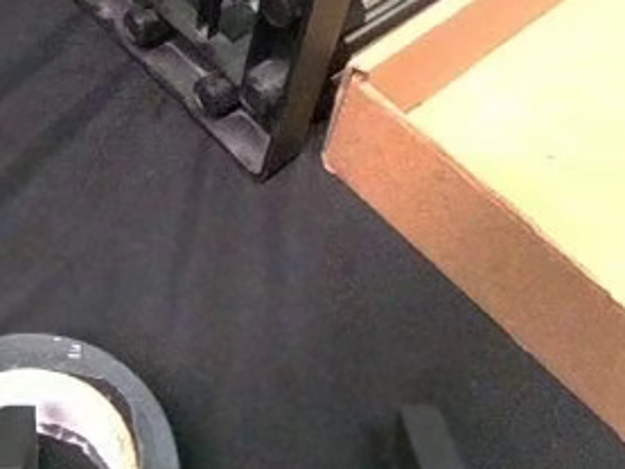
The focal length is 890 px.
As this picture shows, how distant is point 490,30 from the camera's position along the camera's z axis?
26.7cm

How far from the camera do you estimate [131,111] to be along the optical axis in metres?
0.249

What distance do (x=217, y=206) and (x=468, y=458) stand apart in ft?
0.286

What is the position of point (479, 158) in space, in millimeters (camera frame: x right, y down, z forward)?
(47, -22, 262)

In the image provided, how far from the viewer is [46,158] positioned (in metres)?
0.235

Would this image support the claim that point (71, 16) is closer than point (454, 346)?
No

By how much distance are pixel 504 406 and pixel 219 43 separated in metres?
0.118

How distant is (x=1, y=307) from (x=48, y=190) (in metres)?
0.036

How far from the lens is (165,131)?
0.247 metres

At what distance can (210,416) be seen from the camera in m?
0.207

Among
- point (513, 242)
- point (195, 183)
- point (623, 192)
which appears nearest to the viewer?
point (513, 242)

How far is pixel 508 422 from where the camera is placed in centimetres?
22.1

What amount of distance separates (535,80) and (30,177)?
156 mm

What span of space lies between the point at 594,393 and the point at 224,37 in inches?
5.11

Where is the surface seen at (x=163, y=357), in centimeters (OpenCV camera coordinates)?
(-3.6, 2.9, 21.2)

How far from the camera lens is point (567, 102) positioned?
0.279m

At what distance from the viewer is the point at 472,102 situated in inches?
10.73

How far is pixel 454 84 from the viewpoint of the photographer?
275 mm

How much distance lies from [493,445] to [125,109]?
13.0 cm

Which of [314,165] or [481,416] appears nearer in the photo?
[481,416]

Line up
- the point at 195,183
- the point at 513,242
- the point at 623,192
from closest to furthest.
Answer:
the point at 513,242
the point at 195,183
the point at 623,192

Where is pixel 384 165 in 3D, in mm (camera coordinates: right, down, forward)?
(18, -18, 231)
